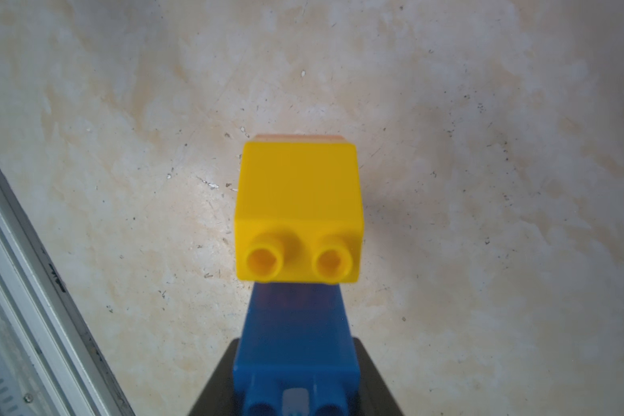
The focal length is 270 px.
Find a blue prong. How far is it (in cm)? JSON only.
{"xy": [295, 335], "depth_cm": 7.9}
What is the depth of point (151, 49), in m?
0.23
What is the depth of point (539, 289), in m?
0.20
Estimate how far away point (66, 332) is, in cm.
27.8
